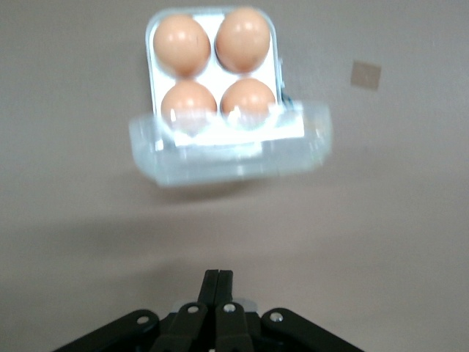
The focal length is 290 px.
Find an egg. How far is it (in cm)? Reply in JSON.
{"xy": [182, 43], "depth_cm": 19.7}
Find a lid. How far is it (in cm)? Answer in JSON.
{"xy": [231, 153], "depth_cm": 21.2}
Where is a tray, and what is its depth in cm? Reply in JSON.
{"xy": [153, 76], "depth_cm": 21.8}
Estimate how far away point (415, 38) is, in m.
0.274
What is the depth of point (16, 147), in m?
0.236
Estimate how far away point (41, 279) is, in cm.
24.7
